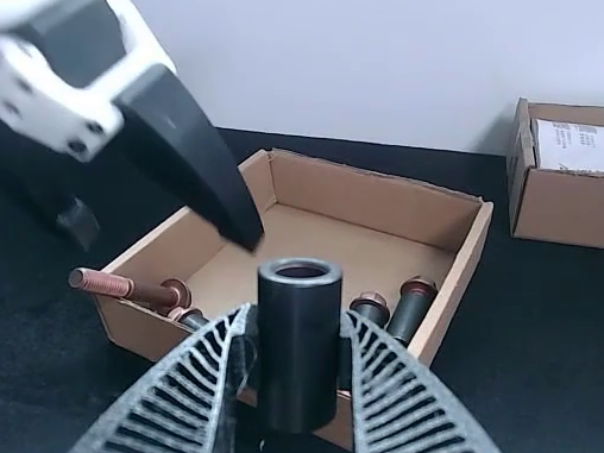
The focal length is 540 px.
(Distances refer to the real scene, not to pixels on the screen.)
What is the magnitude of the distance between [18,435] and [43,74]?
177 mm

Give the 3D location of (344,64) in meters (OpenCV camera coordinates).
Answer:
(0.033, -0.128, 0.428)

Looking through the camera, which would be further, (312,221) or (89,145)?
(312,221)

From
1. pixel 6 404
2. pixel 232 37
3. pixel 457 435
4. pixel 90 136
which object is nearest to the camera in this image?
pixel 457 435

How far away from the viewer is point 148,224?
0.37 meters

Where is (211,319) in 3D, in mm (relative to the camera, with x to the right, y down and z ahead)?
(-49, 50, 291)

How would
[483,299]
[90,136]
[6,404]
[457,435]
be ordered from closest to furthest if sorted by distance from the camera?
[457,435] → [90,136] → [6,404] → [483,299]

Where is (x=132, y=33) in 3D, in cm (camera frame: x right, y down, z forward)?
(-5.0, -5.7, 16.2)

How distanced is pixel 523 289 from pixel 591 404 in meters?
0.08

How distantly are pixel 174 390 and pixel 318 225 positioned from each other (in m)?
0.27

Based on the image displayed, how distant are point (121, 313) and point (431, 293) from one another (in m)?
0.15

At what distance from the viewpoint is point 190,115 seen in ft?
0.54

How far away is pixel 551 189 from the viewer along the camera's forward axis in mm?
314

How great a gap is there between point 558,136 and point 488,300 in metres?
0.14

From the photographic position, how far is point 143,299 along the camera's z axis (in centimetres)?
26.2

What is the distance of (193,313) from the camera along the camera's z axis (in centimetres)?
27.0

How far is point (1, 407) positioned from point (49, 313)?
0.202 ft

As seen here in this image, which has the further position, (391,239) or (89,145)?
(391,239)

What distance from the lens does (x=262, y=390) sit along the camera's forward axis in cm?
12.6

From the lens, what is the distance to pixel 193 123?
0.16 meters

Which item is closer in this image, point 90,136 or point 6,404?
point 90,136

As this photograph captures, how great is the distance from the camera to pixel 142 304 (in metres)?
0.26

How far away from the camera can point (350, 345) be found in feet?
0.39
